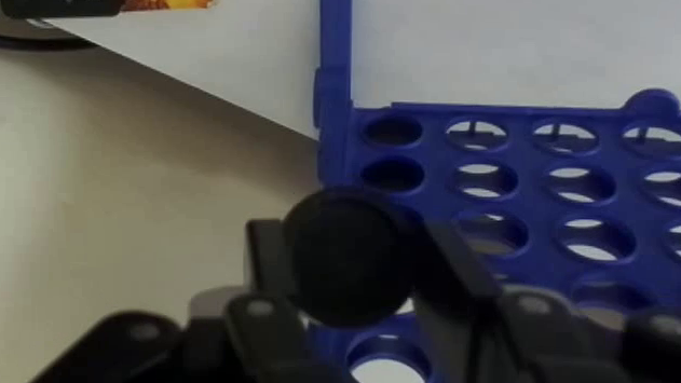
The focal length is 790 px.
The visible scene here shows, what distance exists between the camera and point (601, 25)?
38.2cm

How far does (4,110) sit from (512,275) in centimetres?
27.1

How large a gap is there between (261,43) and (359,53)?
0.049m

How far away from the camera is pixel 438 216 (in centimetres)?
29.5

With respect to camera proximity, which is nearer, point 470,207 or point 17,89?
point 470,207

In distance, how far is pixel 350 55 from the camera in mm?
371

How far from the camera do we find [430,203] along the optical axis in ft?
0.987

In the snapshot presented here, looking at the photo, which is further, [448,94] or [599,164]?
[448,94]

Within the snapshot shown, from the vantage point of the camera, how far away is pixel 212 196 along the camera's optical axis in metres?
0.437

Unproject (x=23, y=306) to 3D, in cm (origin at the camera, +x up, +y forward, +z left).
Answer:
(-5.0, 32.5, 13.6)

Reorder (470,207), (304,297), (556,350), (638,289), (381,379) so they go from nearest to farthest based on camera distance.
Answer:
(556,350) → (304,297) → (381,379) → (638,289) → (470,207)

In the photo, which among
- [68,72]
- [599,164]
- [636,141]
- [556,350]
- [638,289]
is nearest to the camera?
[556,350]

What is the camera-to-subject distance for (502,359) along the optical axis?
12.6 centimetres

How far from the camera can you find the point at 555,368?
0.357 feet

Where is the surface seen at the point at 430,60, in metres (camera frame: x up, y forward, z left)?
(0.064, 0.396, -0.042)

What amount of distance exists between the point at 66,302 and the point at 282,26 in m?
0.167

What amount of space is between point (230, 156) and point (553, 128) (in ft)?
0.627

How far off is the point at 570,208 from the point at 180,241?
7.56 inches

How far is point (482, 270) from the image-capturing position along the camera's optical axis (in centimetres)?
14.6

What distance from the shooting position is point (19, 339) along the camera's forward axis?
31.4cm

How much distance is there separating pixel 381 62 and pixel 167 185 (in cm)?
13.2

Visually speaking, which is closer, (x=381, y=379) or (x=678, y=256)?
(x=381, y=379)

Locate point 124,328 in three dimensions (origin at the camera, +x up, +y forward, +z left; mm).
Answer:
(-20, 114, 32)
